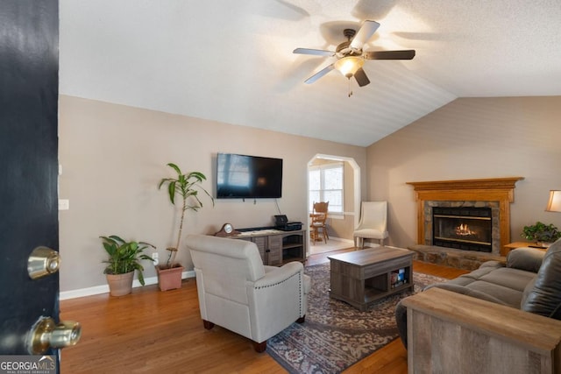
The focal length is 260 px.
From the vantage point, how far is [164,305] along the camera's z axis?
9.73 ft

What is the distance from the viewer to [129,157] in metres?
3.54

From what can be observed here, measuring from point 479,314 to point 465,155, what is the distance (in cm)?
444

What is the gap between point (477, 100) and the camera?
15.3ft

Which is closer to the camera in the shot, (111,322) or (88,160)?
(111,322)

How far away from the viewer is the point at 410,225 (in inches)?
219

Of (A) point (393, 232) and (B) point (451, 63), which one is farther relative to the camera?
(A) point (393, 232)

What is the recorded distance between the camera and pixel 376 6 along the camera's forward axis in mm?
2324

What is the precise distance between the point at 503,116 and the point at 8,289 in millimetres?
5916

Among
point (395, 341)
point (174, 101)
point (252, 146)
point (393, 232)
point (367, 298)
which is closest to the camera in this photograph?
point (395, 341)

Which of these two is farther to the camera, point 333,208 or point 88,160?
point 333,208

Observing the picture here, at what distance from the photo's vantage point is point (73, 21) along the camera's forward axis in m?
2.40

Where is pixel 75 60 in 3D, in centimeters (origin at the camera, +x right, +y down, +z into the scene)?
(-223, -137, 283)

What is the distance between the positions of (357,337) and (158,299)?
7.62ft

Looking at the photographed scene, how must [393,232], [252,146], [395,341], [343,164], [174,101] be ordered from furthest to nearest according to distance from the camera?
[343,164]
[393,232]
[252,146]
[174,101]
[395,341]

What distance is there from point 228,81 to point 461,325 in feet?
11.3

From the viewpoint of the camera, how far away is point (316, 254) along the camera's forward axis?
18.2 ft

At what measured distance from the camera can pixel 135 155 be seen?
3588 millimetres

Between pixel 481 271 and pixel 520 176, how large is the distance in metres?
2.56

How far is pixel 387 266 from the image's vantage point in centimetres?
302

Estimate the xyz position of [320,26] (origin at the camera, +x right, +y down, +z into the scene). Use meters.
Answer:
(0.41, -1.66, 2.69)

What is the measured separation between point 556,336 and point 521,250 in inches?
89.5

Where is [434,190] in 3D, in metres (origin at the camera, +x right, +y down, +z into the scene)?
(3.06, 0.07, 5.16)
